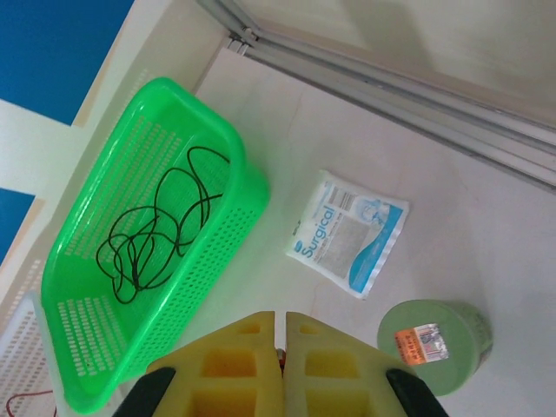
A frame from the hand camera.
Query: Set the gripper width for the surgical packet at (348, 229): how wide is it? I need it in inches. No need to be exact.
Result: 4 inches
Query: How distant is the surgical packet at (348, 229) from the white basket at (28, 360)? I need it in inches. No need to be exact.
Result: 23 inches
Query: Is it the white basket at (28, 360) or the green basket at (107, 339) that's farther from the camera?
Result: the white basket
